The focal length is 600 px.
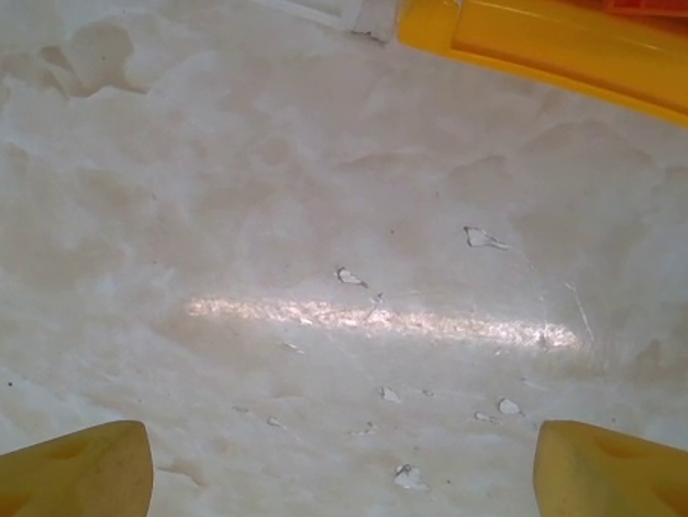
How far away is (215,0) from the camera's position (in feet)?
0.670

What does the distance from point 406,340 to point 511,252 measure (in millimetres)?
55

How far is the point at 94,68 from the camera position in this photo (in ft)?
0.735

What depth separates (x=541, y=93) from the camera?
19.3cm

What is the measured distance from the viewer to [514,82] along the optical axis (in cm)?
19.4

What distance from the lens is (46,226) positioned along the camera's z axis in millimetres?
257

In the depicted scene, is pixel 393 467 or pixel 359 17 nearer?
pixel 359 17

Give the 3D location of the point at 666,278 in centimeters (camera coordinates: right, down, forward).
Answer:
(11.2, 0.7, 20.8)

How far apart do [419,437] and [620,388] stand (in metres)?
0.082

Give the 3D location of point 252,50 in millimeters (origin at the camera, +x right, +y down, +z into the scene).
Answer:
(-33, -74, 208)

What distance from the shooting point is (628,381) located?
0.226m

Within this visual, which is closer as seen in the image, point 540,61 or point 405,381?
point 540,61

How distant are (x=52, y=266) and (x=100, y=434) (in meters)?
0.204

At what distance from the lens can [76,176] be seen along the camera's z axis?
0.244 m

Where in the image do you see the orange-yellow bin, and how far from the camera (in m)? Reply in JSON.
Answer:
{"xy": [612, 43], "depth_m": 0.145}

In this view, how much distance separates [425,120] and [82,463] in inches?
6.32

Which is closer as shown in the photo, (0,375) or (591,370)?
(591,370)

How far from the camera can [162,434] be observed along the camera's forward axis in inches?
11.32
